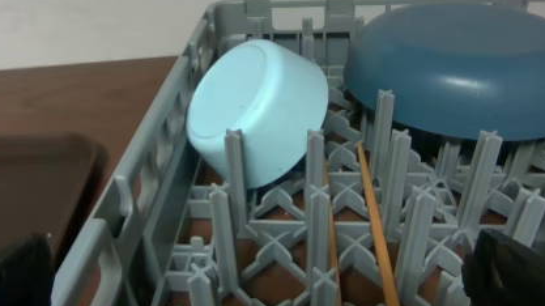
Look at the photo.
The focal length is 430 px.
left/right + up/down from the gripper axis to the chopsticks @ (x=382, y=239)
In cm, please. 8.4 cm to the right; 12.2 cm down
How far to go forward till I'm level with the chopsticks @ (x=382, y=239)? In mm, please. about 150 mm
